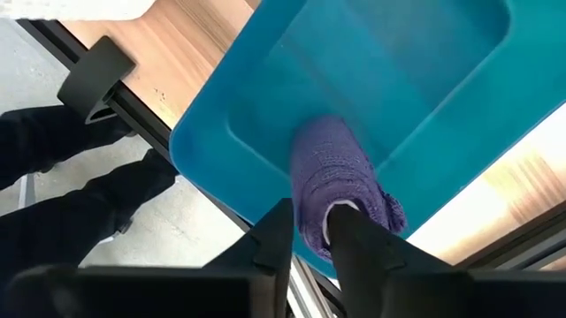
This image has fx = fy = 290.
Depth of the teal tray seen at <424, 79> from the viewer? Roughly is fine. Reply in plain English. Somewhere near 18 centimeters.
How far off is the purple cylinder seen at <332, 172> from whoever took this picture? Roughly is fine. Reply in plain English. It's roughly 11 centimeters from the lens.
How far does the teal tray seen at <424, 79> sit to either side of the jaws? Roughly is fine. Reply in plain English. Probably 8 centimeters right.
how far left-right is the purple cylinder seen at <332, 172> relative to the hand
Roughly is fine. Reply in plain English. I'd say 1 centimeter right.
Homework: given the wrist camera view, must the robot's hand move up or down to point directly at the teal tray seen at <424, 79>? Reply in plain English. Shift up.
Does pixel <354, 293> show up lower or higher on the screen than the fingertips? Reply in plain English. Pixel <354, 293> is lower in the image.
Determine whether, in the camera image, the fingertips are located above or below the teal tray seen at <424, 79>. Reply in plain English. The fingertips appear below the teal tray seen at <424, 79> in the camera image.
